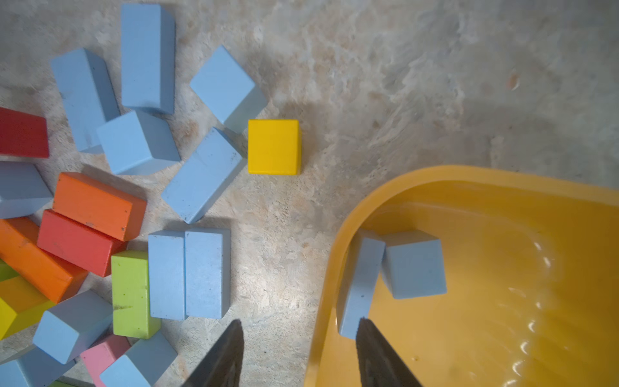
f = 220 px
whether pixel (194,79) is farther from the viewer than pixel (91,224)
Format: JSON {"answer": false}
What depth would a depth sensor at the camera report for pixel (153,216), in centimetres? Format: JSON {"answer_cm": 17.4}
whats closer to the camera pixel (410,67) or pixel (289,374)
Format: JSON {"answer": "pixel (410,67)"}
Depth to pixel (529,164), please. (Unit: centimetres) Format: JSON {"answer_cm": 14.2}
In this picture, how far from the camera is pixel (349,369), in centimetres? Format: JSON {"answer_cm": 16.6}
